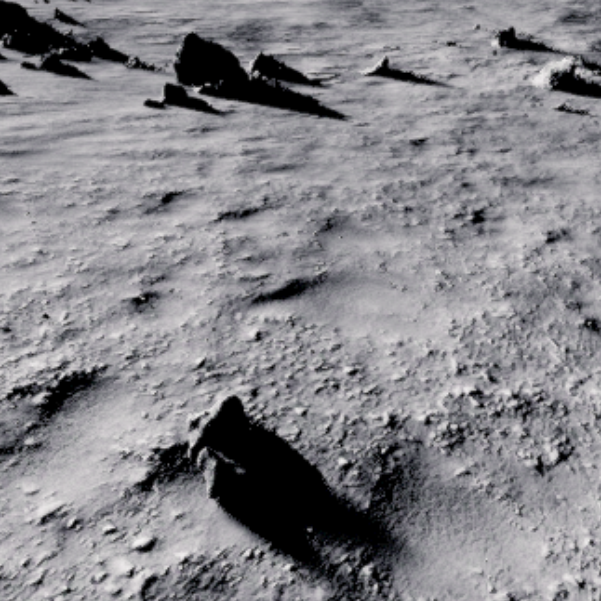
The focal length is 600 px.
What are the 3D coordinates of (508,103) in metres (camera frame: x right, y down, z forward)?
(5.66, -5.37, 15.43)

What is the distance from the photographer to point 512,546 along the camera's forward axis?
10.7 ft

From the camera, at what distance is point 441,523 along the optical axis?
334 centimetres

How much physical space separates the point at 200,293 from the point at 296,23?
25.5 m

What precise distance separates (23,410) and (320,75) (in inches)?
625

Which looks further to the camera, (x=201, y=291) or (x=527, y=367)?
(x=201, y=291)

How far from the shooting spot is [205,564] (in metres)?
2.99

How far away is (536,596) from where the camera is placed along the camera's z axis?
301 cm

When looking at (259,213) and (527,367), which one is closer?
(527,367)

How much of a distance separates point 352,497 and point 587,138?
11.9m

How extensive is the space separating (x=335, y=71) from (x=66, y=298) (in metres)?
15.3

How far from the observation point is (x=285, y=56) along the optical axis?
66.3 ft

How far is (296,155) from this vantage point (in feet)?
32.9

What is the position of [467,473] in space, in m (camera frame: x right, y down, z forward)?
(1.01, 1.02, 3.70)

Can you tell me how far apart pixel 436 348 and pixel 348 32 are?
24066mm

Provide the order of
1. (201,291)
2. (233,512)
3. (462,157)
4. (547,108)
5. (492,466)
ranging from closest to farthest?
1. (233,512)
2. (492,466)
3. (201,291)
4. (462,157)
5. (547,108)

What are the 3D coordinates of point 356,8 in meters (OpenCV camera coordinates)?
(3.23, -16.84, 32.37)

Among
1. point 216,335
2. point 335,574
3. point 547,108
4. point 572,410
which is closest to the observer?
point 335,574

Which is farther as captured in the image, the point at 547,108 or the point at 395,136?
the point at 547,108

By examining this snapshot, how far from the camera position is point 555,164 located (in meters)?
10.6

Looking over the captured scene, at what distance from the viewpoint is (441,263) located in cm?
651

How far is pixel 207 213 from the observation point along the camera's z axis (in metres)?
7.24

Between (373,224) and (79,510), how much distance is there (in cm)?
507
